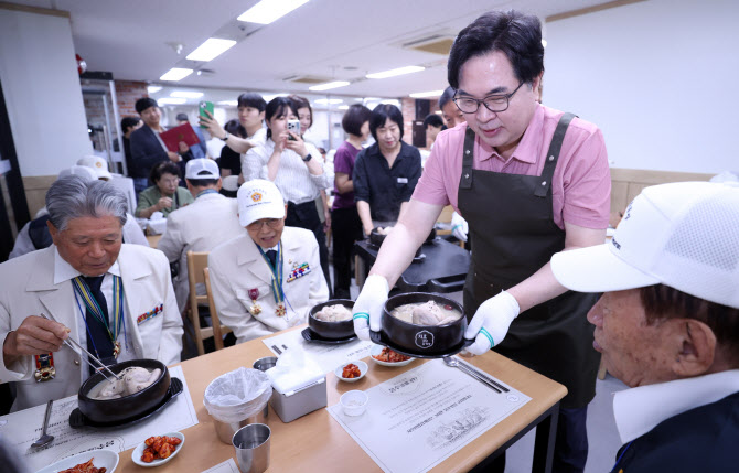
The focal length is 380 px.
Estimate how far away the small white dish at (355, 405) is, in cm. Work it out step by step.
Edge pixels: (339, 403), (368, 403)
Physical size ≈ 8.7 cm
Size in the image = 368 − 339 = 29 px
Distance = focal length × physical size ÷ size in the image = 380 × 8.7 ÷ 29 = 114.0 cm
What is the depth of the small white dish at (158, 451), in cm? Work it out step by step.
Edge pixels: (131, 456), (182, 445)
Physical size ≈ 13.3 cm
Size in the image = √((182 − 131)² + (456 − 445)²) = 52 px
Distance = focal length × physical size ÷ size in the image = 380 × 13.3 ÷ 52 = 97.2 cm
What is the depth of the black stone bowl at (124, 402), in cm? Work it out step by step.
Edge pixels: (78, 405), (170, 377)
Physical size ≈ 27.2 cm
Size in the image = √((170 − 78)² + (405 − 377)²) = 96 px
Distance = focal length × physical size ÷ size in the image = 380 × 27.2 ÷ 96 = 107.7 cm
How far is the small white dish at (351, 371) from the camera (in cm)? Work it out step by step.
Edge pixels: (335, 375), (368, 367)
Physical size ≈ 11.5 cm
Size in the image = √((368 − 335)² + (375 − 367)²) = 34 px
Distance = focal length × physical size ÷ size in the image = 380 × 11.5 ÷ 34 = 128.5 cm
